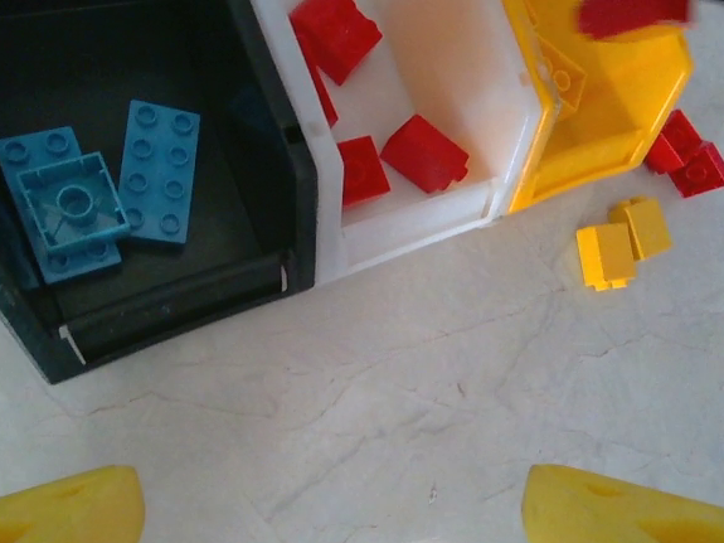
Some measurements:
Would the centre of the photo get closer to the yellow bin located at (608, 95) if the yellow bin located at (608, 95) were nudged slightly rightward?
No
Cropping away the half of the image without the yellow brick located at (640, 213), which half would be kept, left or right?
Right
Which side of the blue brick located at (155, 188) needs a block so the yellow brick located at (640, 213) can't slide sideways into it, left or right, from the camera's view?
Right
